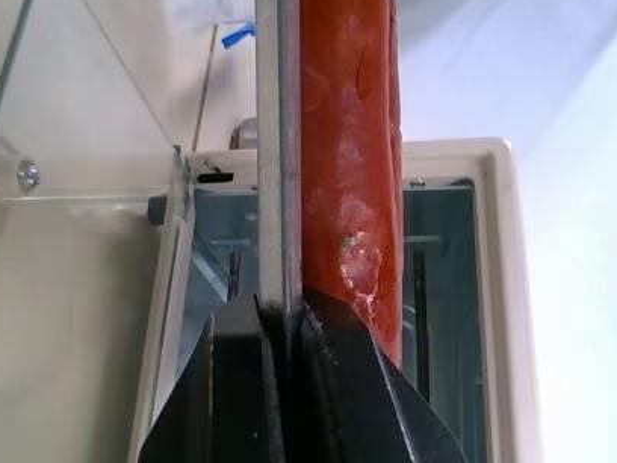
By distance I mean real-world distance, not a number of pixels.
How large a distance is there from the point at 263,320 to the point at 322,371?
0.052ft

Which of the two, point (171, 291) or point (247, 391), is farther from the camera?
point (171, 291)

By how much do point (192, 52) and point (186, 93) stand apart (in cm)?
3.9

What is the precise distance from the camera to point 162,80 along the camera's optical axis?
0.406m

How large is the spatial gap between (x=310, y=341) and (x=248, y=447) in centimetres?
2.0

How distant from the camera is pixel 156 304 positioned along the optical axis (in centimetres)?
28.0

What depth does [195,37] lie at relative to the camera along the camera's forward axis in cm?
46.4

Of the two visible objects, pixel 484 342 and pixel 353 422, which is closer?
pixel 353 422

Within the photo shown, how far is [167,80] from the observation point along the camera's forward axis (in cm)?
41.2

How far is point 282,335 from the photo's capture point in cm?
8.3

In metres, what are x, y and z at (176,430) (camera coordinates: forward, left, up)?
(0.063, 0.014, -0.022)

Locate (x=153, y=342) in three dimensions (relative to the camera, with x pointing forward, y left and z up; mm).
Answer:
(274, 73, -52)

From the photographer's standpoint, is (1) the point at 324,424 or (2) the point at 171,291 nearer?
(1) the point at 324,424

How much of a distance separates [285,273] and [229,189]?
0.814 feet

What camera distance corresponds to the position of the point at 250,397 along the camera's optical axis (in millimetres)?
65

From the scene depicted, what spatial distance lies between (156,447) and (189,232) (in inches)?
9.81

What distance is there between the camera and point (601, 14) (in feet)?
2.499

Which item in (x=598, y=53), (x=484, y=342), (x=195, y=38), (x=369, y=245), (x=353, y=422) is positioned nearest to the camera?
(x=353, y=422)

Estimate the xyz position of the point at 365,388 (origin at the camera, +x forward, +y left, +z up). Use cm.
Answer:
(6.8, -0.6, -1.8)

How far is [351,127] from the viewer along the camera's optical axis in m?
0.106

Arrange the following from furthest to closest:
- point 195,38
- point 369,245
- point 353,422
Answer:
1. point 195,38
2. point 369,245
3. point 353,422

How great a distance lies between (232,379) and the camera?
68 millimetres
